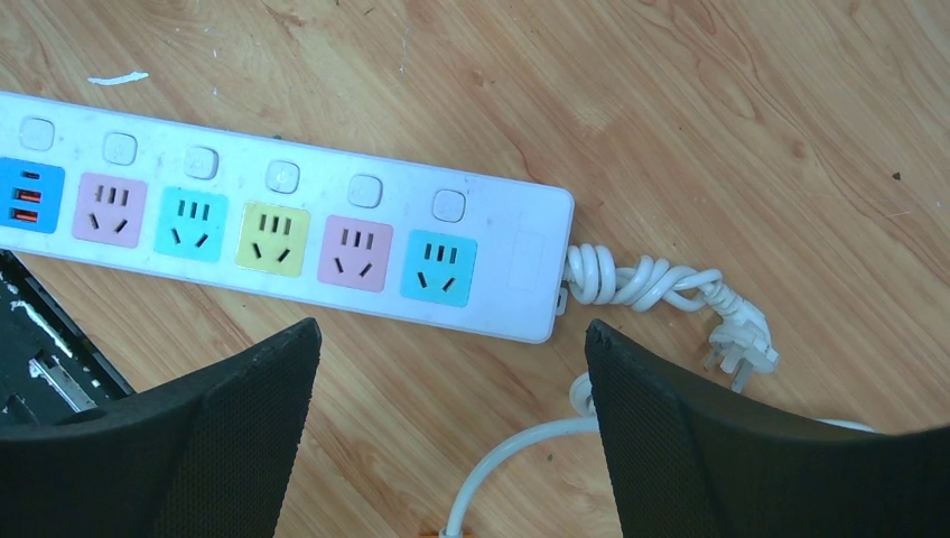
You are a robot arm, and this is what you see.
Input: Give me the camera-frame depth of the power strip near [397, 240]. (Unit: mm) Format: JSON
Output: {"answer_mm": 237}
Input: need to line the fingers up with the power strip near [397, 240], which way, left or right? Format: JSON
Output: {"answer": "left"}
